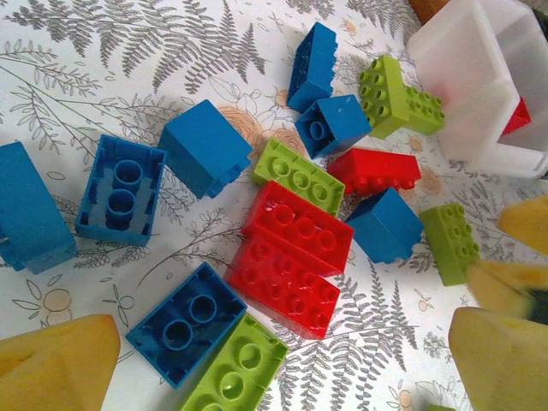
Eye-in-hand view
Suppose the upturned blue brick located at (184, 321) gets nudged to the right in the picture; would it end up more centred?
yes

To bring the upturned blue brick located at (184, 321) and the gripper together by moving only the upturned blue brick located at (184, 321), which way should it go in the camera view: right or left?
right

